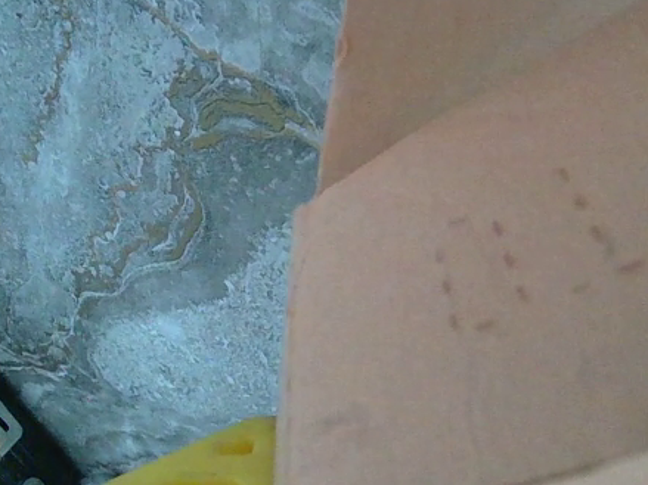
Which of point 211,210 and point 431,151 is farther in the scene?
point 211,210

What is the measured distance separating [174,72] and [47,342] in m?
0.159

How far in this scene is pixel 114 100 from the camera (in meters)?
0.138

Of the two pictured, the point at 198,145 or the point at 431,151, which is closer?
the point at 431,151

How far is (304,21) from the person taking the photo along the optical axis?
108 millimetres

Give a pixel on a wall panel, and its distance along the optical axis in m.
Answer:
(512, 255), 0.068 m

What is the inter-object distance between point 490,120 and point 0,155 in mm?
149

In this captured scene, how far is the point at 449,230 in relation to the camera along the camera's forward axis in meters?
0.076

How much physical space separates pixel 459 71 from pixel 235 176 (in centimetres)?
6.2

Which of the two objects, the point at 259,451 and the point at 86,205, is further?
the point at 86,205

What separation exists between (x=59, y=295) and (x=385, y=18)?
0.540 ft

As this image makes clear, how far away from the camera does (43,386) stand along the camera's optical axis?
0.870ft

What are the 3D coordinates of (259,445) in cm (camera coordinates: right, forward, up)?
(-0.9, 7.8, -2.8)

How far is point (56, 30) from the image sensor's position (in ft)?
0.430

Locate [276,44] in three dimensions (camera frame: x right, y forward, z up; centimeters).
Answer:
(-0.9, 11.3, 3.9)

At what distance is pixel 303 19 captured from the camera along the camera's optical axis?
0.108m

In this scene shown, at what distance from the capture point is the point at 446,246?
0.074m

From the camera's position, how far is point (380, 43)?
9.9 centimetres
